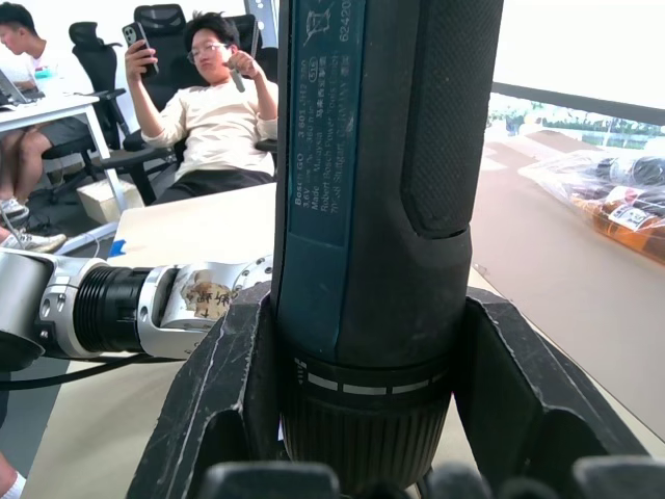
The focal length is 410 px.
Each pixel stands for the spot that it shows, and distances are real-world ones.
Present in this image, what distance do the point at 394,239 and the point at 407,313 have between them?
0.043 feet

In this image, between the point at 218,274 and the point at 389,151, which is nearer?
the point at 389,151

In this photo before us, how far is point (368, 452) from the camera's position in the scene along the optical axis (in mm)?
78

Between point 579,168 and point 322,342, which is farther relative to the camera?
point 579,168

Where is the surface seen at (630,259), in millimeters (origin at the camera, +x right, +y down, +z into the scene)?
(304, 14, 415)

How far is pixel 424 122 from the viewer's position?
0.061 metres

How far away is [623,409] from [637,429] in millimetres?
15

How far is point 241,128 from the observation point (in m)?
1.488

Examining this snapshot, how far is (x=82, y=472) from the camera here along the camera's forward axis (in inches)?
10.35

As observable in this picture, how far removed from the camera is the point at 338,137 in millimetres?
63

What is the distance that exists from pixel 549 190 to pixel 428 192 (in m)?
0.565

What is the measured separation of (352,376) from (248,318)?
0.021 m

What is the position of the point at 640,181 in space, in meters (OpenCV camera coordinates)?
(0.357, -0.074, 0.471)

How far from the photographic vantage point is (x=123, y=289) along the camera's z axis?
250 mm

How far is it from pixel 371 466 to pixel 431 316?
34 millimetres

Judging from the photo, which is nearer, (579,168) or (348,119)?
(348,119)

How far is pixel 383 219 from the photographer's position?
0.064 meters

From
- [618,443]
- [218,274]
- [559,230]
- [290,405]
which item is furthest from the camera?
[559,230]

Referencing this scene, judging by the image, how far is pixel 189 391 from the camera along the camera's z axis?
6.0cm

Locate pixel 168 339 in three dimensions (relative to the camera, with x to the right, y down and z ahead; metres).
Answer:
(-0.100, 0.057, 0.246)

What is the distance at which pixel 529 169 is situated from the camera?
57.6cm

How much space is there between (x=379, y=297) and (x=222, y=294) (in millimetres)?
196

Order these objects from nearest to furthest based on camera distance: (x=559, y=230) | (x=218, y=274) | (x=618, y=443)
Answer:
(x=618, y=443) → (x=218, y=274) → (x=559, y=230)
